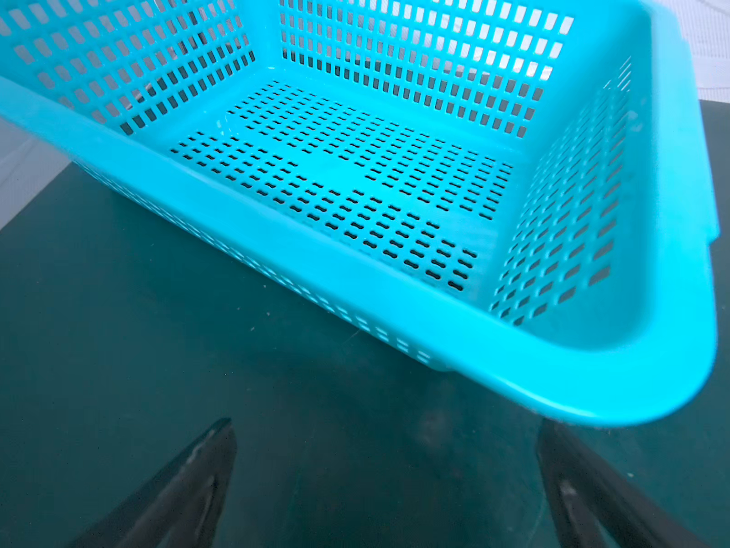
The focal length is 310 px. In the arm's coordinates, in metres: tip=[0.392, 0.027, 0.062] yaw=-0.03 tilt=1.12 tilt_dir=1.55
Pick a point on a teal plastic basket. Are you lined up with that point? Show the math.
Teal plastic basket: at (284, 247)
Where the gripper would land if it went straight down: (384, 466)
Error right in the picture ≈ -0.025 m
Error up in the picture ≈ 0.035 m
Picture right, in the arm's axes = (cos(yaw), sin(yaw)) = (cos(-0.03), sin(-0.03)) = (1.000, -0.030)
Picture up, in the arm's axes = (-sin(yaw), cos(yaw)) = (0.030, 1.000)
Move = error right × picture right + error up × picture up = -0.025 × (1.000, -0.030) + 0.035 × (0.030, 1.000) = (-0.024, 0.036) m
Target = tip + move = (0.392, 0.027) + (-0.024, 0.036) = (0.368, 0.063) m
Length of the move = √((-0.024)² + 0.036²) = 0.043 m
Lined up (within 0.02 m)? 0.043 ≥ 0.02, so no
